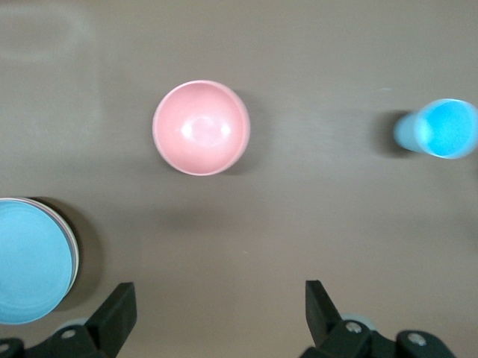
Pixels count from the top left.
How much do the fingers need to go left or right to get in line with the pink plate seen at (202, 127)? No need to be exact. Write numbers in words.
left: two inches
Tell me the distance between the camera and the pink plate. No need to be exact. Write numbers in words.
eighteen inches
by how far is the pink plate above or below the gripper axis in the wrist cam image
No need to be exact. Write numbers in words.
up: four inches
